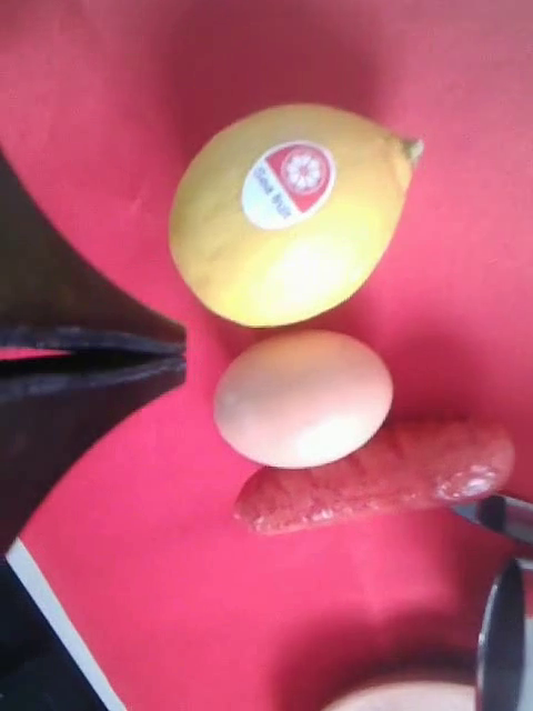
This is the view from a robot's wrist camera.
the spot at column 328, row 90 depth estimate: 15.9 cm
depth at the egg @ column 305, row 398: 15.4 cm
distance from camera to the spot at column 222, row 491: 21.7 cm
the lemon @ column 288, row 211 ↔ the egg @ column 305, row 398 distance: 5.4 cm
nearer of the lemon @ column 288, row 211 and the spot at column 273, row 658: the lemon @ column 288, row 211
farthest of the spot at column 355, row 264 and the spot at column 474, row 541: the spot at column 474, row 541
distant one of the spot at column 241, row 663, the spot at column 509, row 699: the spot at column 241, row 663
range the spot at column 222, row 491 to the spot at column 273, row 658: 8.4 cm
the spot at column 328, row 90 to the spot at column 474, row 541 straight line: 15.7 cm
